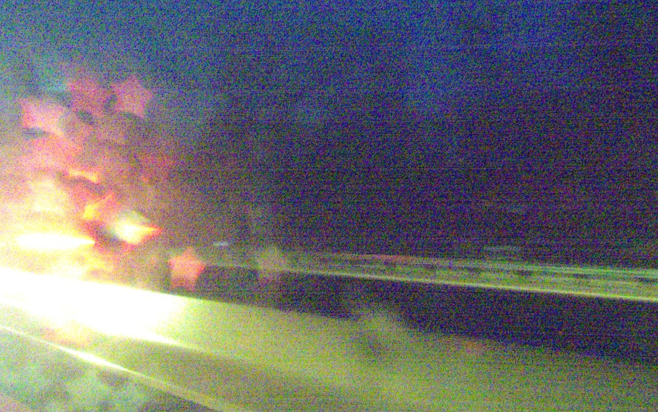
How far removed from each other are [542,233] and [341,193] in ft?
52.8

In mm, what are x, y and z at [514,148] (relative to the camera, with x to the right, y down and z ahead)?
(14116, -4308, 41104)

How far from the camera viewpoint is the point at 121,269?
25.6ft

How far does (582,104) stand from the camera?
86.7ft

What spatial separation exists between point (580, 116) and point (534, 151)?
14453mm

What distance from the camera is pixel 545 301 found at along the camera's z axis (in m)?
4.33

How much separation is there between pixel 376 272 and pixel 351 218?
30.9 metres

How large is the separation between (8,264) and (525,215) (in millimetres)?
36467

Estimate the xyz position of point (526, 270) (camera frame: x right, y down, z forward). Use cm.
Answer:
(771, 246, 2100)

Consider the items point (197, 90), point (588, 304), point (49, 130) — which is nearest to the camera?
point (197, 90)

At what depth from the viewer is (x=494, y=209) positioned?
131 feet

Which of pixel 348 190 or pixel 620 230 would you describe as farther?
pixel 348 190

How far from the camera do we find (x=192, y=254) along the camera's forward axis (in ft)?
129

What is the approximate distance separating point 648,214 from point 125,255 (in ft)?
82.0

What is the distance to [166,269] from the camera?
25.0 feet

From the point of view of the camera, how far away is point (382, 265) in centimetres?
533

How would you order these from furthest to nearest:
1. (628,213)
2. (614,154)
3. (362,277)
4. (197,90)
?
(628,213) → (614,154) → (362,277) → (197,90)

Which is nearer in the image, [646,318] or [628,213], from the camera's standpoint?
[646,318]

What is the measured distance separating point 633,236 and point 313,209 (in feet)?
61.3

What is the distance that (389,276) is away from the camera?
17.4ft

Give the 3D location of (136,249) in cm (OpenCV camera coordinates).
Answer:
(-312, 68, 816)

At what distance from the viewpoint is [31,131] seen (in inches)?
139

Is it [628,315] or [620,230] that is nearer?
[628,315]
